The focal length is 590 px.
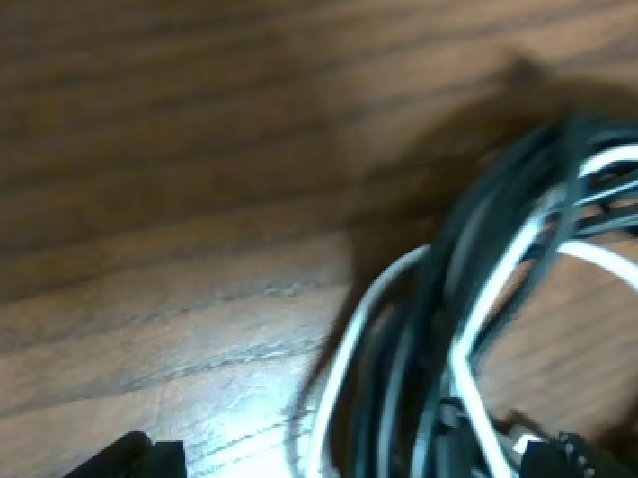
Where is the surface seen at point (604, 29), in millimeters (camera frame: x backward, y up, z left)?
(-147, 54, -74)

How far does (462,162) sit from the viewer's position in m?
0.143

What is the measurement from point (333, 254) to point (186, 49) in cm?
5.5

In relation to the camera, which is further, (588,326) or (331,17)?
(588,326)

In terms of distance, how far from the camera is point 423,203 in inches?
5.59

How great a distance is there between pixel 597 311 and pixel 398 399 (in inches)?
2.68

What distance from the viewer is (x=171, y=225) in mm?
131

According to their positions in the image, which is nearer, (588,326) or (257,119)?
(257,119)

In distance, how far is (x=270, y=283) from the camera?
5.37 inches

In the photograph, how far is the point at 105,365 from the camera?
0.131m

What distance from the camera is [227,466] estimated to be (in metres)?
0.139

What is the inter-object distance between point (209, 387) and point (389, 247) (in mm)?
54

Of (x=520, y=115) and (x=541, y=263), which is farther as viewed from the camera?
(x=520, y=115)

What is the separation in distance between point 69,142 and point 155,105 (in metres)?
0.019

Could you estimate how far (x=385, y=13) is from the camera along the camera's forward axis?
13.6 centimetres

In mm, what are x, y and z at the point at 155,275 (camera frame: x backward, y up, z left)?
(-131, -8, 36)

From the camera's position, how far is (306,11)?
13.2 centimetres

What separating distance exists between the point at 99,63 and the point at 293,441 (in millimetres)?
96

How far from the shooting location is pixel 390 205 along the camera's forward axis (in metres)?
0.141

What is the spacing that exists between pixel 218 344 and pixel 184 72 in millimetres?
60

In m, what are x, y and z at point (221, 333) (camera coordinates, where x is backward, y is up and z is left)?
(-0.135, -0.022, 0.022)
